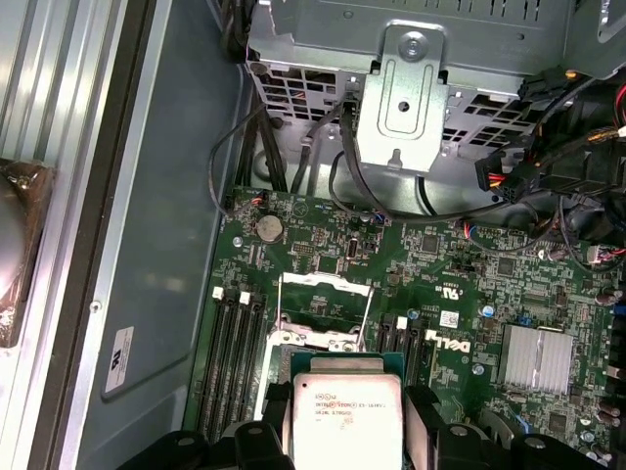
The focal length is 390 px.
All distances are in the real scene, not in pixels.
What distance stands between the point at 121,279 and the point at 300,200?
15.5 cm

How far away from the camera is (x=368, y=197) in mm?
250

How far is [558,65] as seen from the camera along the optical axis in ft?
0.704

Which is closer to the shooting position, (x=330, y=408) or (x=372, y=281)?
(x=330, y=408)

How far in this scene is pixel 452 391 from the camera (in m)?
0.285

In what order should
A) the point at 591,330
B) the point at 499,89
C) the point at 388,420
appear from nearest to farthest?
the point at 388,420 → the point at 499,89 → the point at 591,330

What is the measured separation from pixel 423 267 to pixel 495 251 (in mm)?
55

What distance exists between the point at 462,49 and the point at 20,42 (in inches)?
15.42

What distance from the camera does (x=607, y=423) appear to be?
27.6 centimetres

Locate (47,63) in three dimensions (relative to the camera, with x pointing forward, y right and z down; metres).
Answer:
(0.355, -0.247, -0.165)

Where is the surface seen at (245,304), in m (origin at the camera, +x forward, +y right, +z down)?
(0.288, -0.051, 0.047)

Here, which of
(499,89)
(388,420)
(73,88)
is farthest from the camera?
(73,88)

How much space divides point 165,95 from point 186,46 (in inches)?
1.43

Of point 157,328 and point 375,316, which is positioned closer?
point 157,328

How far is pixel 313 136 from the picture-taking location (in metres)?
0.317

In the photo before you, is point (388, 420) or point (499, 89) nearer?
point (388, 420)

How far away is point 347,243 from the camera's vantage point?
0.974 ft

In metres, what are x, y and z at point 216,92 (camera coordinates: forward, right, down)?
(0.257, -0.064, -0.098)

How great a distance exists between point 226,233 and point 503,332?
0.222 meters

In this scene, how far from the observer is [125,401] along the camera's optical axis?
20.4cm

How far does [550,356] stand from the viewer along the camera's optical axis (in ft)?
0.897

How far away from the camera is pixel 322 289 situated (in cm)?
29.6

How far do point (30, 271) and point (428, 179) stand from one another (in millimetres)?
350
